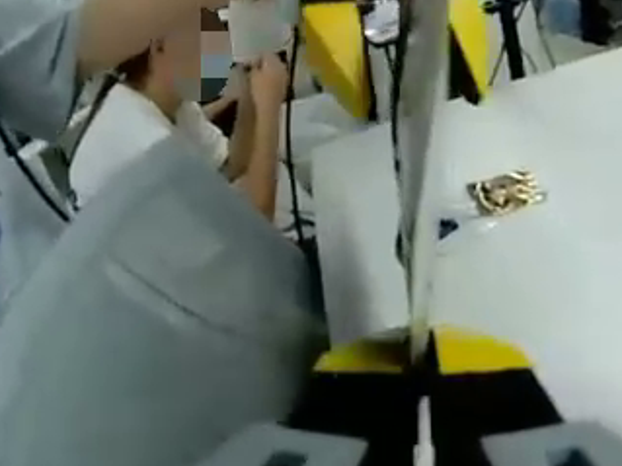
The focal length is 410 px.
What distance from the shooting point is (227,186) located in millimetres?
337

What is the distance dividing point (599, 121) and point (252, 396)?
44.4 centimetres

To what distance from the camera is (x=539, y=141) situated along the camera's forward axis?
0.39m

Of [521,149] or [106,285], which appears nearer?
[106,285]

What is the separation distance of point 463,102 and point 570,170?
0.26 m

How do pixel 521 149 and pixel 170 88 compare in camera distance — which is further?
pixel 170 88

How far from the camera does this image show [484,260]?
0.949 feet

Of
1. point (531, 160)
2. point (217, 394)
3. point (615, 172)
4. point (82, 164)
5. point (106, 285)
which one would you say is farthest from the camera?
point (82, 164)

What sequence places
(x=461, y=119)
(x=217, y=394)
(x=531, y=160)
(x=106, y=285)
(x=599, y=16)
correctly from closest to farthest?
(x=106, y=285), (x=217, y=394), (x=531, y=160), (x=461, y=119), (x=599, y=16)

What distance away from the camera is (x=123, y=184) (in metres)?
0.27

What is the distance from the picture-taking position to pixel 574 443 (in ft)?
0.16

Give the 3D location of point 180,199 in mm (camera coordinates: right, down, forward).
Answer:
(-100, -21, 301)

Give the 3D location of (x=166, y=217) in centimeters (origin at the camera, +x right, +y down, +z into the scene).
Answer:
(-10.7, -0.7, 29.0)

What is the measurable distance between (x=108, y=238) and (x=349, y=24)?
208 mm

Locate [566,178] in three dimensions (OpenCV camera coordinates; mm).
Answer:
(229, -43, 317)

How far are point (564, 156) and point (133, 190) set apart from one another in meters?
0.39

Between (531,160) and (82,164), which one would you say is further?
(82,164)

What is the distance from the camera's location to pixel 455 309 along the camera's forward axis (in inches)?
10.47

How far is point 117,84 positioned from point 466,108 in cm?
63.2

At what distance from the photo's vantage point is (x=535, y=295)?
0.24 meters

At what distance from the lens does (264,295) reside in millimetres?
340

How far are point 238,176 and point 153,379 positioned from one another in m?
0.81

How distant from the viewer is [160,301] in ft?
0.88
